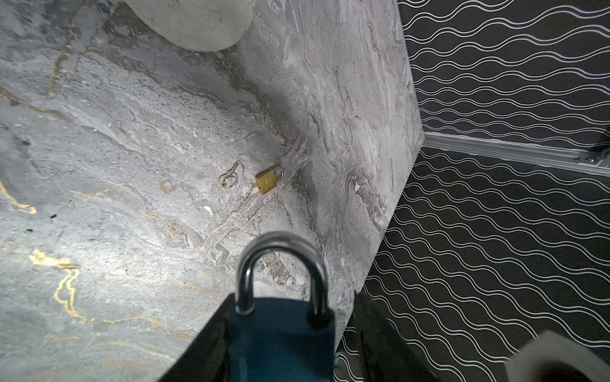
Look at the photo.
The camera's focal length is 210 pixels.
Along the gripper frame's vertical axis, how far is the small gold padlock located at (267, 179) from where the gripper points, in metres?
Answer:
The gripper's vertical error to the small gold padlock located at (267, 179), expressed in its own frame, is 0.038 metres down.
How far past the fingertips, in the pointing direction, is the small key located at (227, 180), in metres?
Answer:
About 0.161 metres.
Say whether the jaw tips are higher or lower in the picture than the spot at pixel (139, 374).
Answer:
The jaw tips are higher in the picture.
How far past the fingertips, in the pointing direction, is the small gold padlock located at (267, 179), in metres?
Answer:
About 0.188 metres.
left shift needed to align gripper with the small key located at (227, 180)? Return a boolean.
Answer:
true
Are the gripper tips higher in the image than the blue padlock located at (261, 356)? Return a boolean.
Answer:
True.
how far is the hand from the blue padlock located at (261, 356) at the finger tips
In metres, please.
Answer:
Looks like 0.027 metres.
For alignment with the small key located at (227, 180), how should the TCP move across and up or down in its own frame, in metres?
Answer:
To line the gripper up with the small key located at (227, 180) in its own frame, it should move 0.082 metres left and 0.026 metres down.
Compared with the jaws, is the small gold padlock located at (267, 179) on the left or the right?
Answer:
For the small gold padlock located at (267, 179), it's left.
